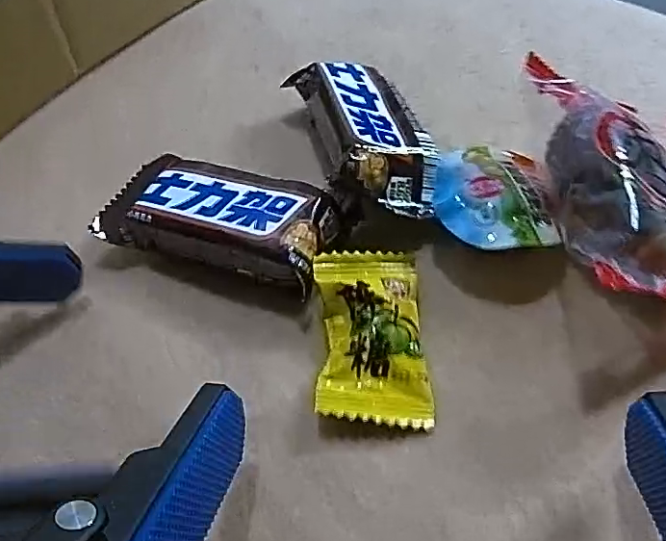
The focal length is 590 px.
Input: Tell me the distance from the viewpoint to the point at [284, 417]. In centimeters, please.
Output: 13.9 centimetres
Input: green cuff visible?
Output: No
